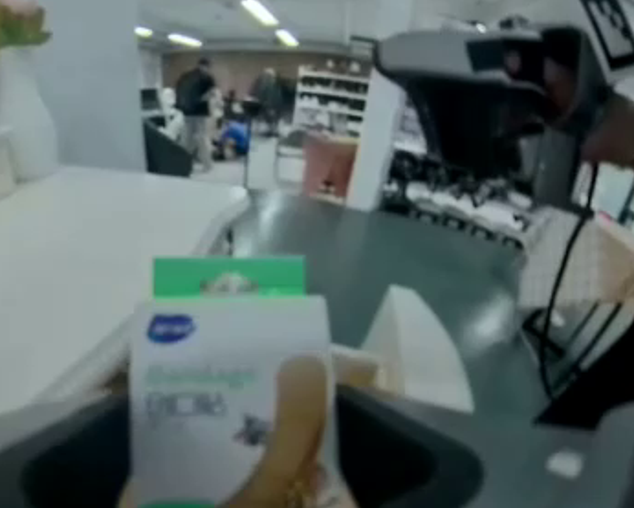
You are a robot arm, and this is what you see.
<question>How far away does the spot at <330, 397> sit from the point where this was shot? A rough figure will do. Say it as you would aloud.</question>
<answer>eleven centimetres</answer>
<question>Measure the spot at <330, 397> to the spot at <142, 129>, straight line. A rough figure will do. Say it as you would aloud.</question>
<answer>eighty-five centimetres</answer>
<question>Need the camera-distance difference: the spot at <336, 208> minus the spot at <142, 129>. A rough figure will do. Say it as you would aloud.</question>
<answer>one hundred eighty-five centimetres</answer>
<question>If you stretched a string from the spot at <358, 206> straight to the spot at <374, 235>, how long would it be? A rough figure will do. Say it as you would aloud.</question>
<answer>forty-two centimetres</answer>
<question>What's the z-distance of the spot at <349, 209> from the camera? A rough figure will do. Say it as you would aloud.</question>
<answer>two hundred fifty-one centimetres</answer>
